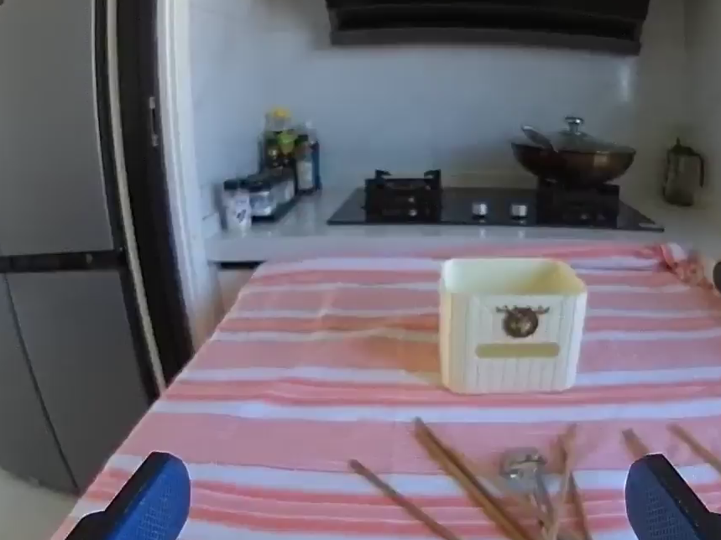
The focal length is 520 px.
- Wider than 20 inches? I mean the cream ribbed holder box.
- No
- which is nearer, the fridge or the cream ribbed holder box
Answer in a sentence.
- For the fridge versus the cream ribbed holder box, closer to the camera is the cream ribbed holder box.
